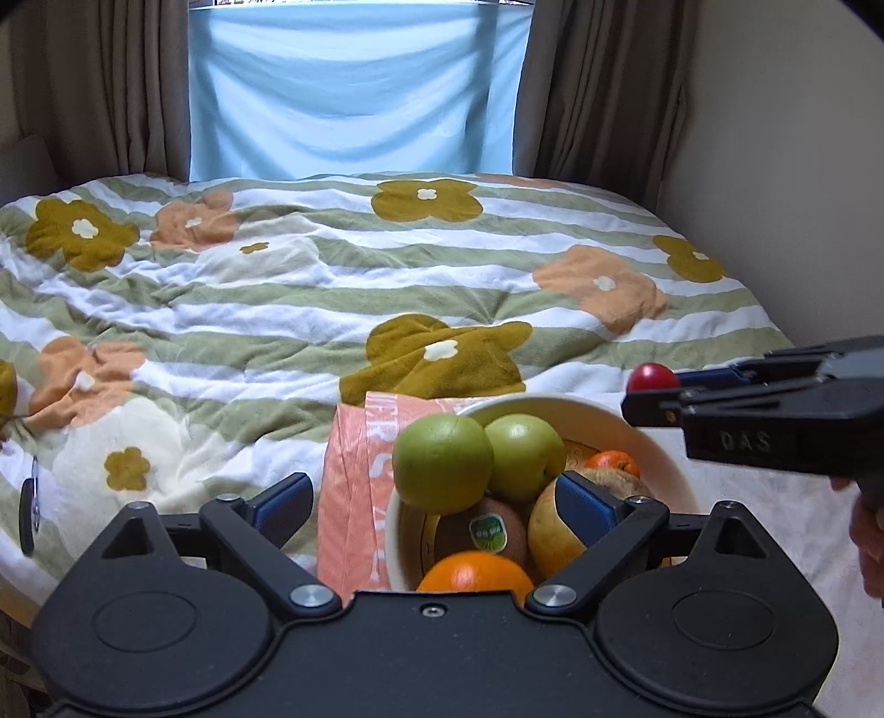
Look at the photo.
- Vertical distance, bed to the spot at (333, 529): 23.1 cm
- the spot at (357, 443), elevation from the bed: 22.3 cm
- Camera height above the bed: 46.3 cm
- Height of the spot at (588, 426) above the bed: 24.1 cm
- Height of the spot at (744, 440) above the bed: 36.8 cm
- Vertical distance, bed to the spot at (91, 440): 5.2 cm
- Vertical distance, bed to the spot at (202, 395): 0.0 cm
